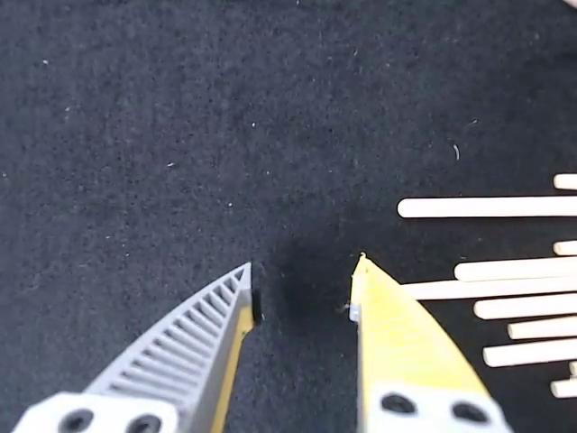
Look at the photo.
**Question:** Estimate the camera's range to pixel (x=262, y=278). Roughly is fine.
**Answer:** 13 centimeters, roughly.

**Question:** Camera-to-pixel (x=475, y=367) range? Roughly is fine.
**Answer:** Maybe 13 centimeters.

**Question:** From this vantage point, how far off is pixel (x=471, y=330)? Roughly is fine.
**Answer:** It's 13 centimeters away.

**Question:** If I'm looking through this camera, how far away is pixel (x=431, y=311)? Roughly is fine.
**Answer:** Estimated at 13 centimeters.

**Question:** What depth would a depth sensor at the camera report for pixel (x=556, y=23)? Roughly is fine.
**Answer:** Roughly 13 centimeters.

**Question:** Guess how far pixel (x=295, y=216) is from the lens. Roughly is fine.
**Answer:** About 13 centimeters from the camera.

